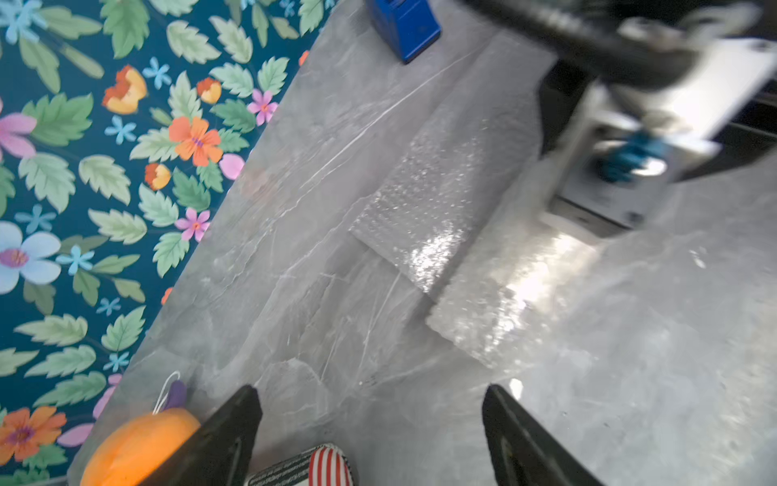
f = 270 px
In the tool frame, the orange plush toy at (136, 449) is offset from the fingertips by 232 millimetres to the left, 195 millimetres down and 86 millimetres forward.
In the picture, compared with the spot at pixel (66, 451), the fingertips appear higher.
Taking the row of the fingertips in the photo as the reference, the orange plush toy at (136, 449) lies below it.
